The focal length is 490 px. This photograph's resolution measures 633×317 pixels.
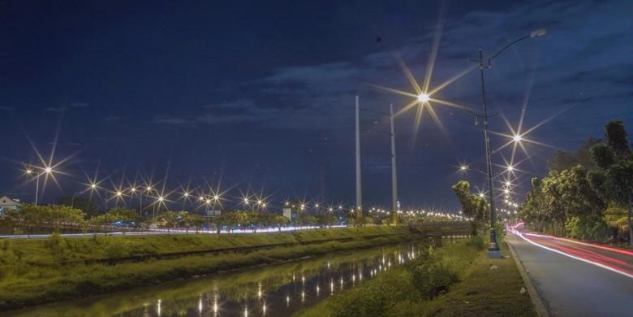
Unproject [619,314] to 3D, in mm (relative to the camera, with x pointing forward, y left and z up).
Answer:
(12602, -7797, -3998)

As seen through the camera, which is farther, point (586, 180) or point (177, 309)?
point (586, 180)

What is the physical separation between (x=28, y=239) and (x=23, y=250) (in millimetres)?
4457

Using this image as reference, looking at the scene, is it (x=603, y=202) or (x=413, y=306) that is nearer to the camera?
(x=413, y=306)

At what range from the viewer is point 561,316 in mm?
12328

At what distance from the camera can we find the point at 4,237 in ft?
128

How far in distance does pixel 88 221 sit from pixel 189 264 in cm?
2428

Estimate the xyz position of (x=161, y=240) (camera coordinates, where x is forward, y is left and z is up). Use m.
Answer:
(46.81, 14.77, -7.79)

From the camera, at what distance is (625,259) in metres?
30.9

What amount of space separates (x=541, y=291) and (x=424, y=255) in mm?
13468

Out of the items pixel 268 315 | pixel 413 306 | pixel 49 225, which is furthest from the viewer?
pixel 49 225

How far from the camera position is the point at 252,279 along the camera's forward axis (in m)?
37.6

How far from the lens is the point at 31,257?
107 ft

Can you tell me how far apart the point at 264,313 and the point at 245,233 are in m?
40.1

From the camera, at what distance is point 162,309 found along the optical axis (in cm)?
2512

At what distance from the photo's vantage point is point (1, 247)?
107 ft

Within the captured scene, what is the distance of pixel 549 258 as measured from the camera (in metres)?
32.9

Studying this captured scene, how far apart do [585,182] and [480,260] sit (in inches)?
1171

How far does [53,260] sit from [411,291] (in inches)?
1029

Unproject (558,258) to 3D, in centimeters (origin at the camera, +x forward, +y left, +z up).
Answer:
(3269, -1616, -663)

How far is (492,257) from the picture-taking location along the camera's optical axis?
30359 millimetres

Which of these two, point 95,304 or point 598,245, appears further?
point 598,245

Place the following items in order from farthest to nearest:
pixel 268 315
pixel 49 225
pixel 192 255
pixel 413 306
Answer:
1. pixel 49 225
2. pixel 192 255
3. pixel 268 315
4. pixel 413 306
